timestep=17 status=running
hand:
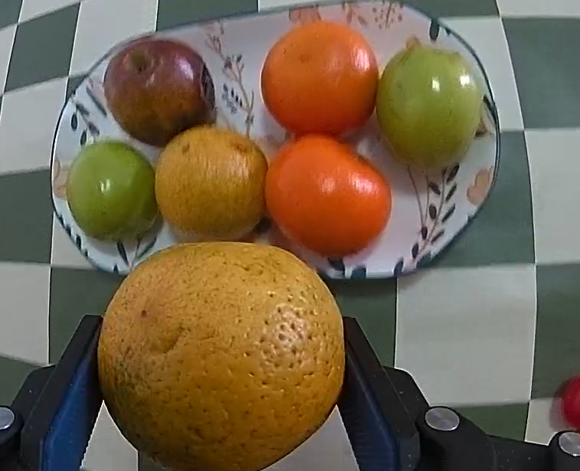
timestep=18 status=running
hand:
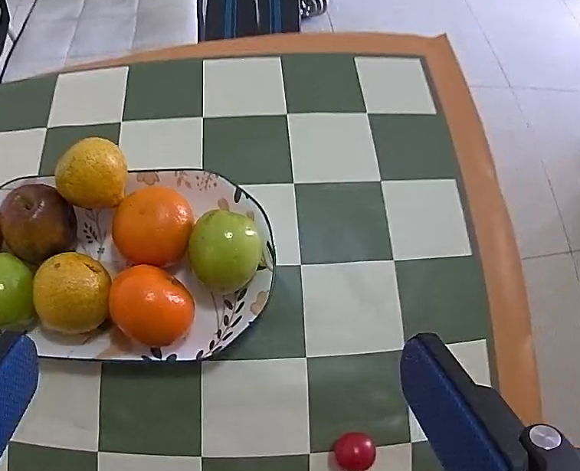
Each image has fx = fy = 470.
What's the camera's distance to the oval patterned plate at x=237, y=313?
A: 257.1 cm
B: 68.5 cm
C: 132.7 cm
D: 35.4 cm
D: 35.4 cm
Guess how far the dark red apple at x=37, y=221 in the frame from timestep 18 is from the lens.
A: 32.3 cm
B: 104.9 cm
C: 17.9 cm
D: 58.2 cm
A: 32.3 cm
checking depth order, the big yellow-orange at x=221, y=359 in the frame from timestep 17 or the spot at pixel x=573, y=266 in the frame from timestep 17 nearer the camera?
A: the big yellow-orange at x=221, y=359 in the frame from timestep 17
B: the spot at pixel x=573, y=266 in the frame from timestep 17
A: the big yellow-orange at x=221, y=359 in the frame from timestep 17
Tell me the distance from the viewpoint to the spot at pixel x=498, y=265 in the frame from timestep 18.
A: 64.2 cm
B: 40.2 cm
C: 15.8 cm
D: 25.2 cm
B: 40.2 cm
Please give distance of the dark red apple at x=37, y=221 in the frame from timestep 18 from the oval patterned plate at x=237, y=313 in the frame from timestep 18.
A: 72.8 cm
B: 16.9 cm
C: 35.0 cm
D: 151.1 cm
B: 16.9 cm
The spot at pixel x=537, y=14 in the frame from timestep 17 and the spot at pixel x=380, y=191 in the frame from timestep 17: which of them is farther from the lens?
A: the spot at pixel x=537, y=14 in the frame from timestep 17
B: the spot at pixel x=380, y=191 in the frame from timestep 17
A: the spot at pixel x=537, y=14 in the frame from timestep 17
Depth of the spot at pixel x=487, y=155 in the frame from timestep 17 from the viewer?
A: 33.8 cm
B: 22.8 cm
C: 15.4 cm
B: 22.8 cm
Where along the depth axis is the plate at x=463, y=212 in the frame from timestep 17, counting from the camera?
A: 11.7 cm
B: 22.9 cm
B: 22.9 cm
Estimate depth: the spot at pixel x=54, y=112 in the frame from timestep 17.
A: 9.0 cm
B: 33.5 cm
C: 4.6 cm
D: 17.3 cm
B: 33.5 cm
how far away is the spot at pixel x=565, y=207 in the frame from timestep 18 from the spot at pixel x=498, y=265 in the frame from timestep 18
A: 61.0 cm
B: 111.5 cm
B: 111.5 cm
